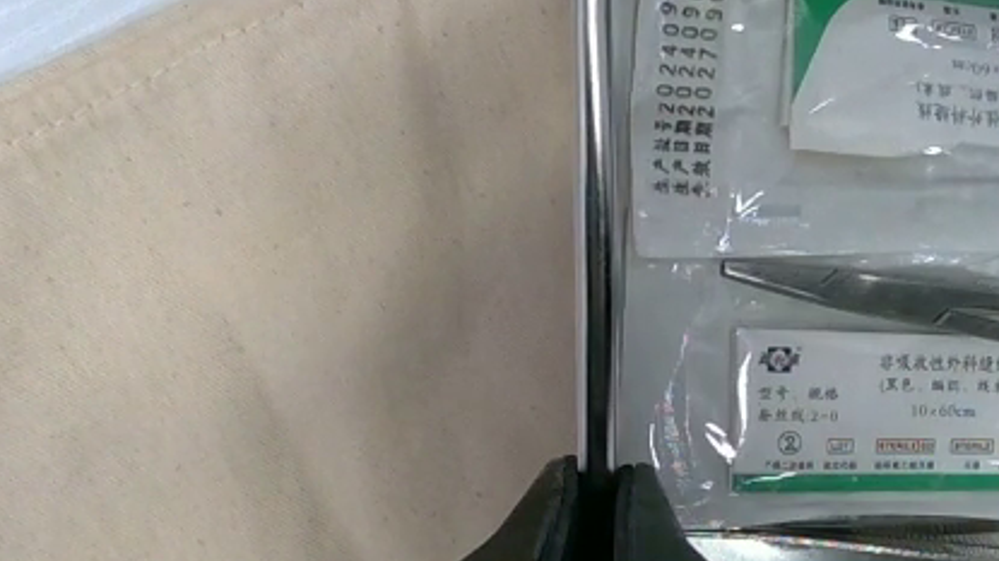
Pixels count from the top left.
[request] Distance of the white packet near (745, 169) from the lens, in inches? Number only.
[reply] 6.6
[request] Horizontal alignment with the white packet near (745, 169) requires moving which way, left or right?
[reply] right
